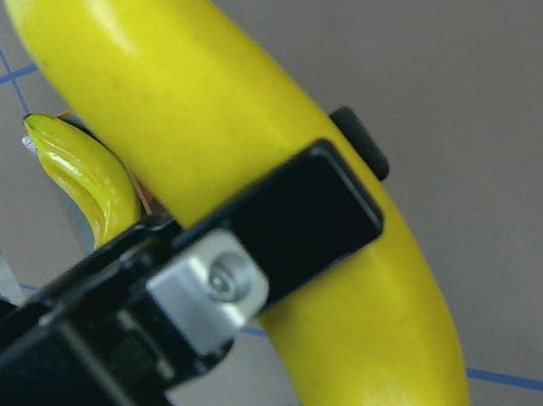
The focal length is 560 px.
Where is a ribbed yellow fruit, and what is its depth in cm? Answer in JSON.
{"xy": [173, 88], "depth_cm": 10.8}
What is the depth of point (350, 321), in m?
0.108
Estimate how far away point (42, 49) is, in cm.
11.5
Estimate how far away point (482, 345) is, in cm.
49.9
